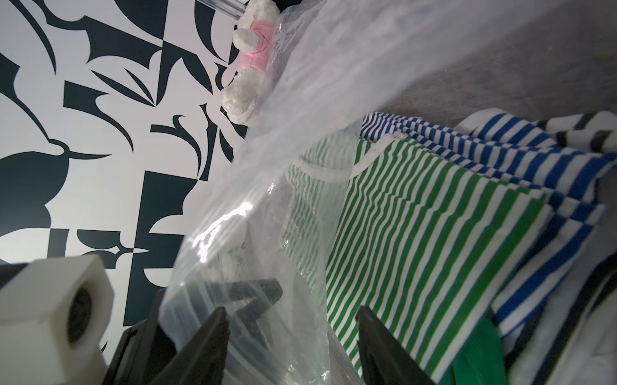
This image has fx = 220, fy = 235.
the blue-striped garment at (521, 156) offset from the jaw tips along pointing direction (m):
0.055
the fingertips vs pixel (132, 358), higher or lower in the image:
higher
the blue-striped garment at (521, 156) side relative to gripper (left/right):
right
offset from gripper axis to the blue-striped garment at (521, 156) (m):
right: 0.122, up: 0.051
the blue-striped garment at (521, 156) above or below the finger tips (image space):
above
